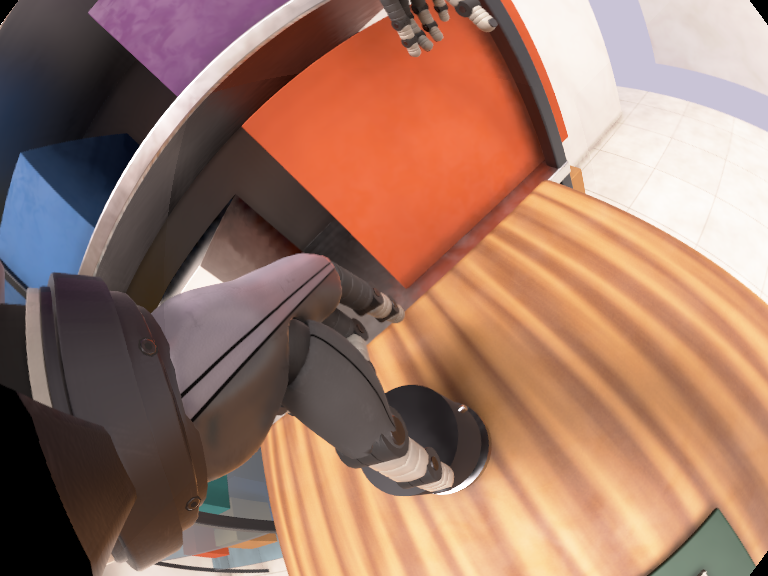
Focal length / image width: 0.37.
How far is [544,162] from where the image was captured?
0.469 m

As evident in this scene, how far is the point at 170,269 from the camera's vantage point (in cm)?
75.5

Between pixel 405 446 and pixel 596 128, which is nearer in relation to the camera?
pixel 405 446

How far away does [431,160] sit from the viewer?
396mm

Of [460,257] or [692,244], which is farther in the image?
[692,244]

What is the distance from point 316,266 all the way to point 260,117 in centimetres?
29.5

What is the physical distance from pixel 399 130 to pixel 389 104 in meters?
0.041

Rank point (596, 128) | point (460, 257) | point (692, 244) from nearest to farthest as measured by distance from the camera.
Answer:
point (460, 257) → point (692, 244) → point (596, 128)

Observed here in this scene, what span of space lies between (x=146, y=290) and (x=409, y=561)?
106.9cm

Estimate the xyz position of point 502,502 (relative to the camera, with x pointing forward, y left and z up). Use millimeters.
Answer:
(150, -86, -156)

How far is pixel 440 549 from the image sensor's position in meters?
0.148

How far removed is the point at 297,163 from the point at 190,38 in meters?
0.248

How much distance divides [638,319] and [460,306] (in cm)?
17.3

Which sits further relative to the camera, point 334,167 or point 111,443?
point 334,167

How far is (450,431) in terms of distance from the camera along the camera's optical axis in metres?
0.147

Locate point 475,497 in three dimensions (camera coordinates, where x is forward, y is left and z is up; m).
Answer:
(0.163, -0.069, -0.159)

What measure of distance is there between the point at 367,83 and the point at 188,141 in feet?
0.852

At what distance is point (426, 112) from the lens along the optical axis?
35.1cm

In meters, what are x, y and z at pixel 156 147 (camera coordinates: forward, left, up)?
(0.209, 0.250, 0.154)

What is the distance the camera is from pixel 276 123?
29.2 centimetres

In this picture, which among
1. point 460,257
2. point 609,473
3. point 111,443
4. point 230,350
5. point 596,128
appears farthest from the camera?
point 596,128

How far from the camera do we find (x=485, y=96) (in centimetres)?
36.3

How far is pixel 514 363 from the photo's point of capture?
0.690ft
